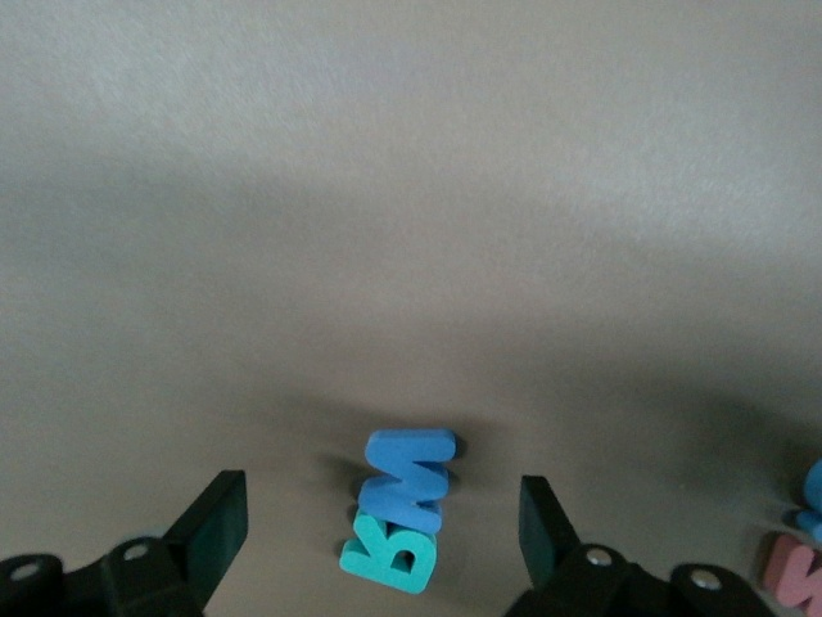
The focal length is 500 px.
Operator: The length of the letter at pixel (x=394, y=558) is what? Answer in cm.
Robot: 3.4
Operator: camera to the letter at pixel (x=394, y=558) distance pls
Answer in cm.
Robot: 19.0
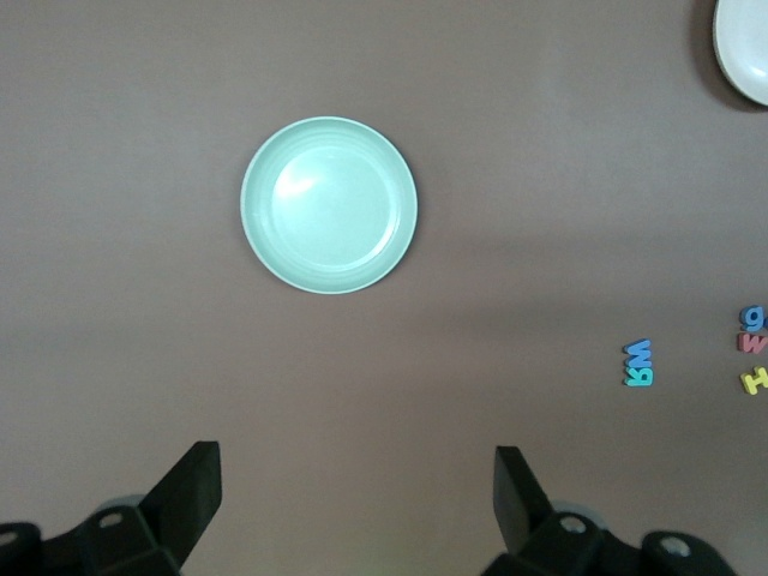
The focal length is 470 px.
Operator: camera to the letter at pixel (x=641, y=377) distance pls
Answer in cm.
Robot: 62.3
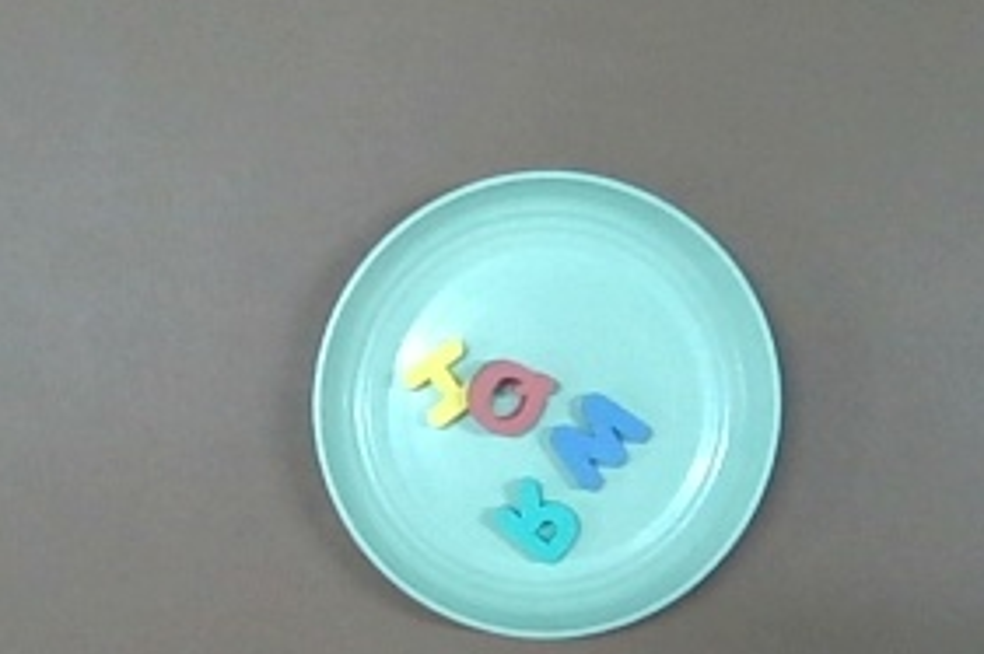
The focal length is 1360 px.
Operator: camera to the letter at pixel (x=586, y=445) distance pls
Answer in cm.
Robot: 59.7
